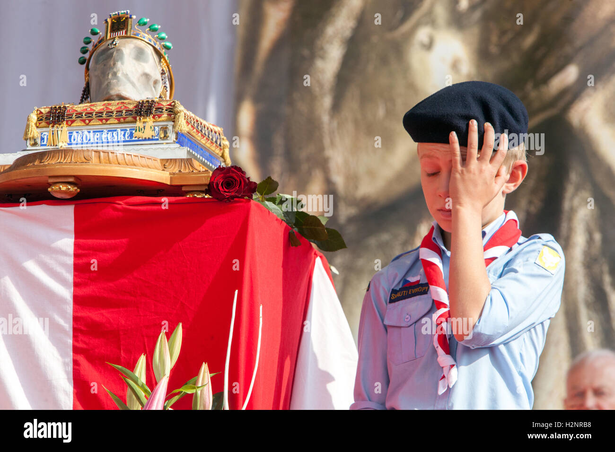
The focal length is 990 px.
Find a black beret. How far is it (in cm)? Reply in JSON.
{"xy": [463, 110], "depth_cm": 161.7}
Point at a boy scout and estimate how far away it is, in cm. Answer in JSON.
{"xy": [461, 270], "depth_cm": 152.3}
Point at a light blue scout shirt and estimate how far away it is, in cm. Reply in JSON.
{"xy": [476, 355], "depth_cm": 157.2}
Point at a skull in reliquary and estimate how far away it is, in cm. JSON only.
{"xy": [125, 71], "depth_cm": 227.2}
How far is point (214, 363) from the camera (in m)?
1.704
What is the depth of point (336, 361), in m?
2.043
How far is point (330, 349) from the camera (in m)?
2.054
